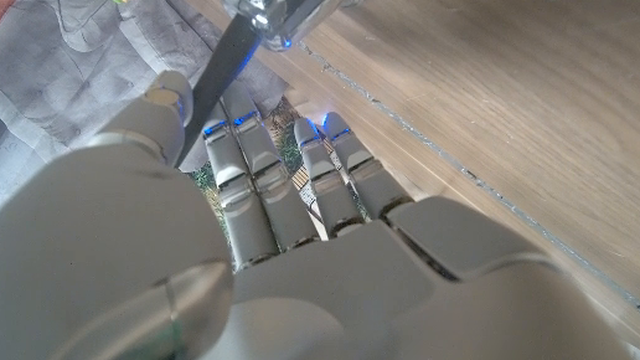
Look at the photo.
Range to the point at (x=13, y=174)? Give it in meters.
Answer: Around 0.566 meters.
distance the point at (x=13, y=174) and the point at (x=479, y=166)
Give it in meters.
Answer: Around 0.881 meters.
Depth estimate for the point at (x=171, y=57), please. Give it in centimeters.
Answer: Around 55.6 centimeters.
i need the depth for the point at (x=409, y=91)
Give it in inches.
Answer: Around 8.3 inches.
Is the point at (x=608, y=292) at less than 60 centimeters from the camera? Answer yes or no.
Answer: Yes.
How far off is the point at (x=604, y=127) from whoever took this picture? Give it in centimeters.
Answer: Around 12.1 centimeters.
